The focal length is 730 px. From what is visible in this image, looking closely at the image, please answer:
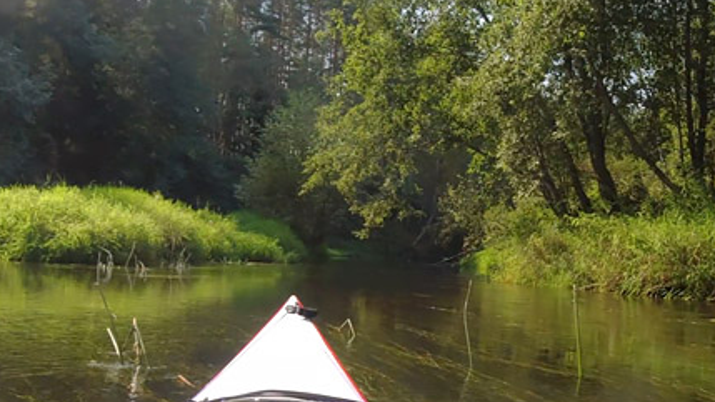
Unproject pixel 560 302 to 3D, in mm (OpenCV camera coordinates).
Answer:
(3133, 1565, 10934)

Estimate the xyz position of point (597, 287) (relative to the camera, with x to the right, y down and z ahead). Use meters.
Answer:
(4.48, 1.62, 13.20)

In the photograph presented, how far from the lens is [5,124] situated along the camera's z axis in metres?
25.8

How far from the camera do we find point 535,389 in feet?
14.8

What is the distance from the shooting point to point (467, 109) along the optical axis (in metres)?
14.4

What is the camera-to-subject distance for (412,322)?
25.5 feet

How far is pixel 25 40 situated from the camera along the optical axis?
28467 mm

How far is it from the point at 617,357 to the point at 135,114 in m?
29.4

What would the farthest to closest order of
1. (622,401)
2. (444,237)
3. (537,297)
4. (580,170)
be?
(444,237) > (580,170) > (537,297) > (622,401)

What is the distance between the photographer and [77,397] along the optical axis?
3970 millimetres

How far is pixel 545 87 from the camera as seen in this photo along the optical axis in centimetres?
1348

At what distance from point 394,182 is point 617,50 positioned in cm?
838

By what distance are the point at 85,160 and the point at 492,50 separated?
75.9ft

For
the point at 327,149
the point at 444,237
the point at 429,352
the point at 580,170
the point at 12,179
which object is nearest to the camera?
the point at 429,352

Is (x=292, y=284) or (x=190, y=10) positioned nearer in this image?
(x=292, y=284)

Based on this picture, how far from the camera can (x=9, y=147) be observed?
25511mm

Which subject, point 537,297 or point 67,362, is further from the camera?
point 537,297

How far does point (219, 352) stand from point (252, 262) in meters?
16.3

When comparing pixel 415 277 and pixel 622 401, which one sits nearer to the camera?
pixel 622 401

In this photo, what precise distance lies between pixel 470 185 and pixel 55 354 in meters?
20.8

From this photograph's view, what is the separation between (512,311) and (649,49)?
745 cm

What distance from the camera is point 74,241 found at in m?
14.4

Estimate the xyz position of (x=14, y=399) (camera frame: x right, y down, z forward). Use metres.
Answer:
(-1.77, 1.03, 3.93)
